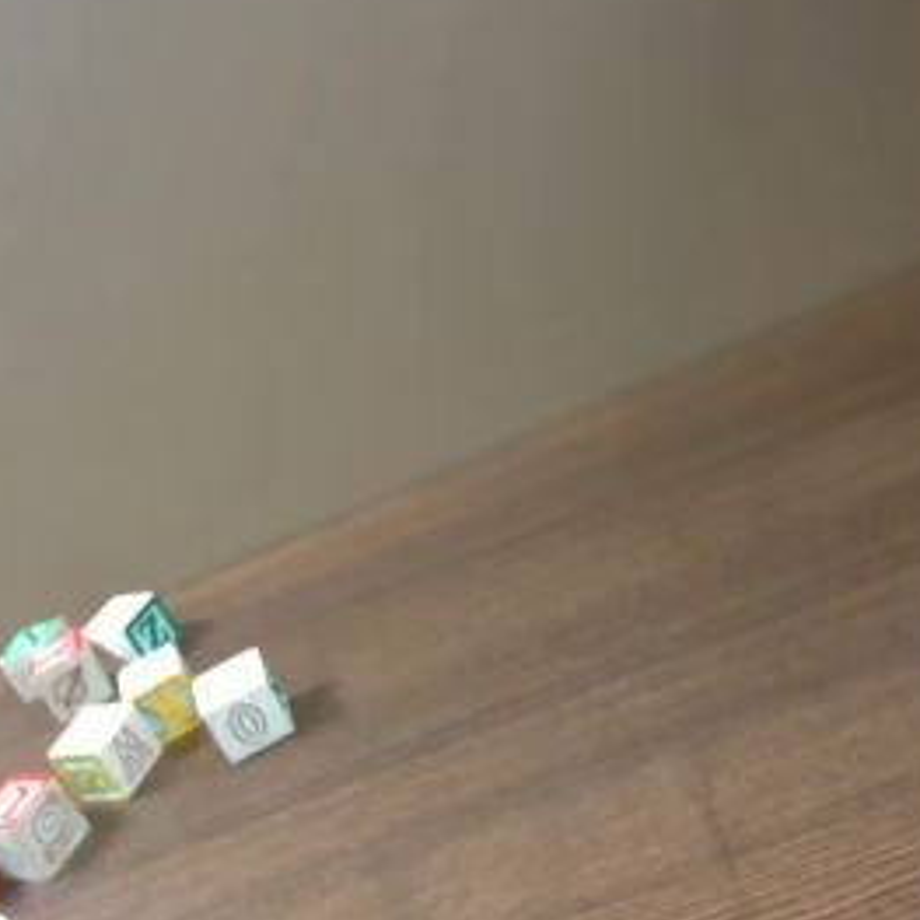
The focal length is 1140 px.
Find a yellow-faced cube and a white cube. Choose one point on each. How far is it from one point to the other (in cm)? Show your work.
Yellow-faced cube: pixel (159, 676), depth ≈ 49.8 cm
White cube: pixel (236, 694), depth ≈ 46.2 cm
Offset in the image plane ≈ 4.1 cm
Depth offset = 49.8 − 46.2 = 3.6 cm
Straight-line distance = √(offset in the image plane² + depth offset²) = √(4.1² + 3.6²) = 5.5 cm
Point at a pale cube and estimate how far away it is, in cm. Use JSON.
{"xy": [26, 827], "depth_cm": 44.5}
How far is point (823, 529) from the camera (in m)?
0.44
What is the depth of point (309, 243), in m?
0.59
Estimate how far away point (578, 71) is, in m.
0.57
